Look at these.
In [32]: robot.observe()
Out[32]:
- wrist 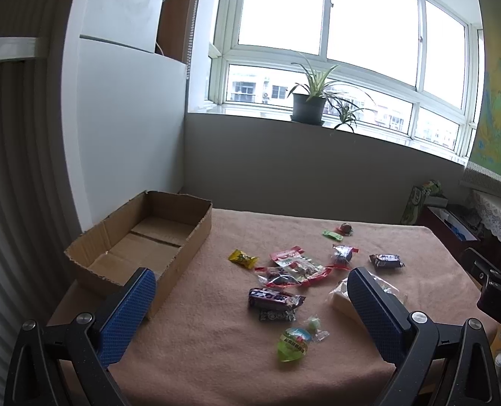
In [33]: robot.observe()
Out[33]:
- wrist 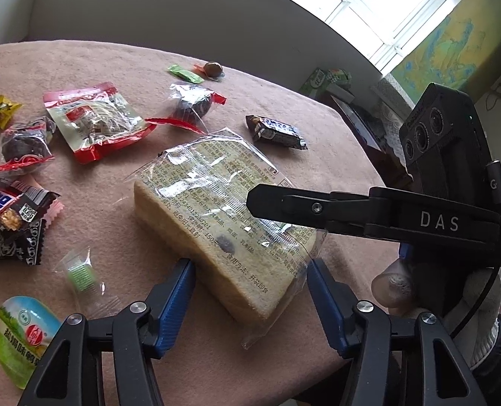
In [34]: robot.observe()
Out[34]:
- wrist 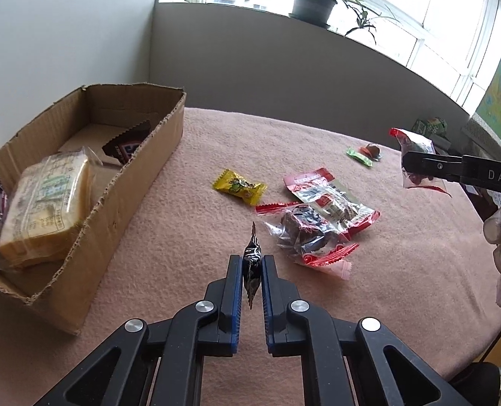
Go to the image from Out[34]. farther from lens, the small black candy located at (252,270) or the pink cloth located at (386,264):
the pink cloth
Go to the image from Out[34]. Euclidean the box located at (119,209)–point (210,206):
0.083 metres
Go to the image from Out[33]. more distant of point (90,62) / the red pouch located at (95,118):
point (90,62)
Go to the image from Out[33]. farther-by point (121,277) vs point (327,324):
0.025 metres
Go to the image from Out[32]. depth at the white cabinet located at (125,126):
0.432 metres
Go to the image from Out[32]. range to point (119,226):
0.386 metres
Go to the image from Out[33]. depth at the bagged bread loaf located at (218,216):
0.120 metres
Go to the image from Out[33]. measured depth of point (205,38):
0.592 metres
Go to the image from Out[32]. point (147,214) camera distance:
0.473 metres
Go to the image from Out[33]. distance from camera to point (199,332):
0.109 metres
